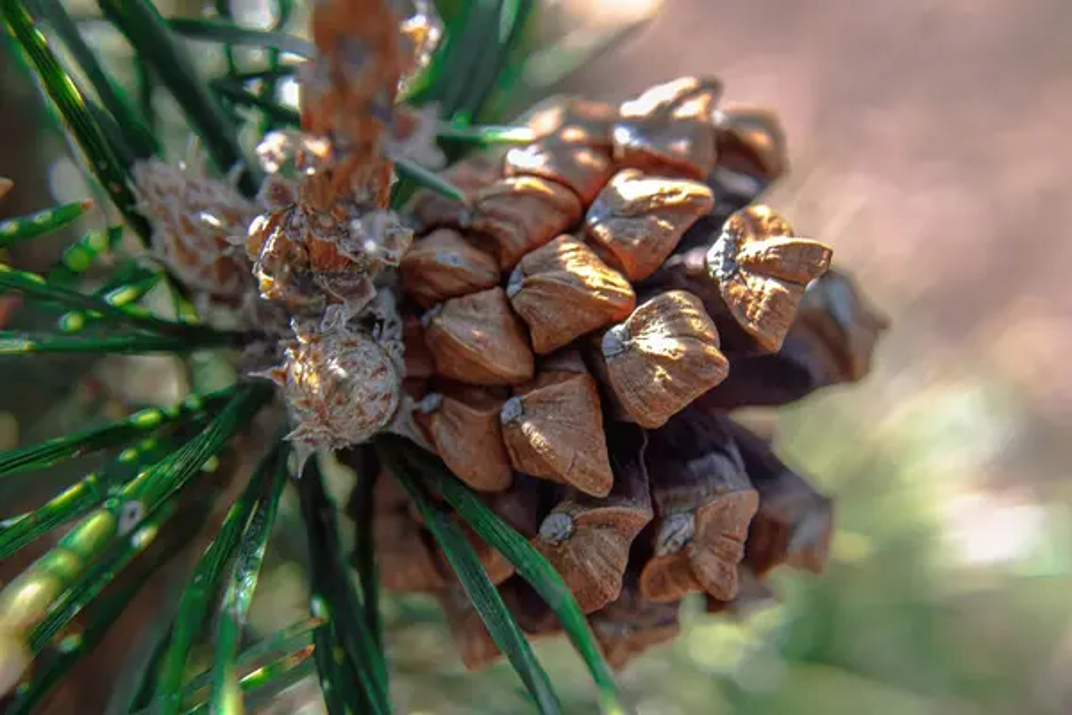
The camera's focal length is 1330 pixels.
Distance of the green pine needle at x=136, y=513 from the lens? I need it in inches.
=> About 3.5 in
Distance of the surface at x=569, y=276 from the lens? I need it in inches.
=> About 4.0 in
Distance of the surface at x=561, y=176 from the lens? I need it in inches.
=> About 4.3 in
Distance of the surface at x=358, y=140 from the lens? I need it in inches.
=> About 3.2 in
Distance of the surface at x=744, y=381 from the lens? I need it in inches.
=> About 4.4 in
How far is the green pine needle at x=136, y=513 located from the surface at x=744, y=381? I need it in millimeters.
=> About 50 mm
